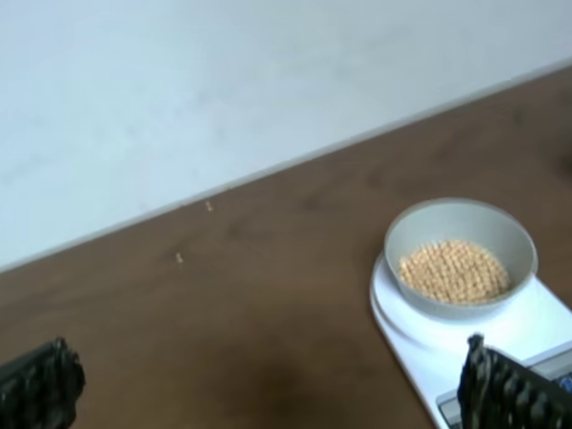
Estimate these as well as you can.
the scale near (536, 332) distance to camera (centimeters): 34.1
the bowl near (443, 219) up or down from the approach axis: down
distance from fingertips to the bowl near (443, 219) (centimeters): 34.2
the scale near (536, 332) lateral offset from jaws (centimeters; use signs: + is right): 22.3
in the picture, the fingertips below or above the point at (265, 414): above
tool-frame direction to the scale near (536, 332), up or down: down
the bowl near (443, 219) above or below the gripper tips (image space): above
